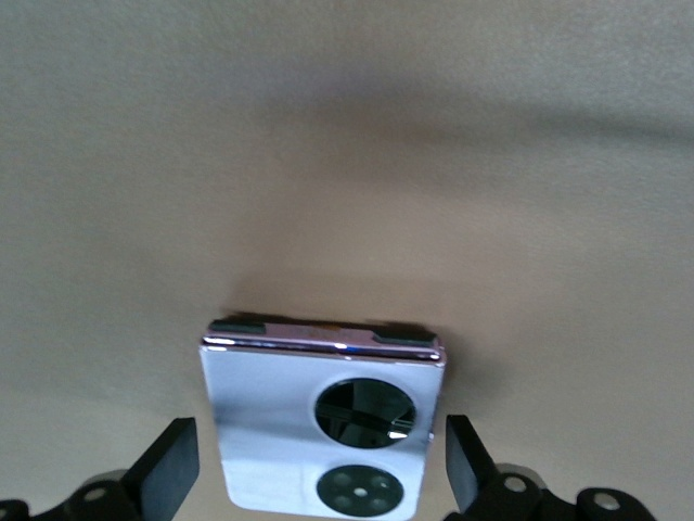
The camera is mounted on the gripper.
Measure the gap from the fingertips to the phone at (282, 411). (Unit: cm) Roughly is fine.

3

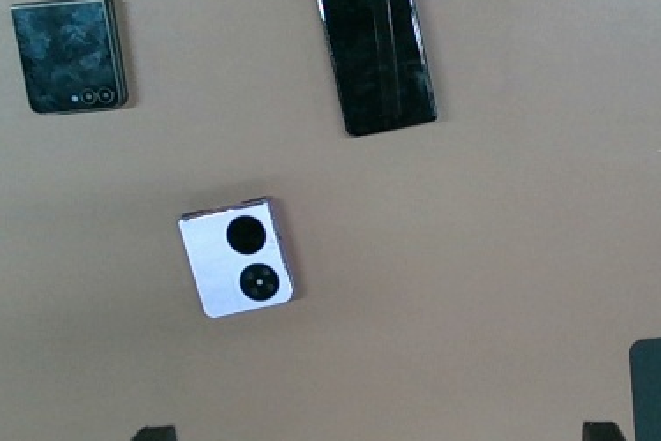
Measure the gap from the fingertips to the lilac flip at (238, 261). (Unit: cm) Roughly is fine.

41

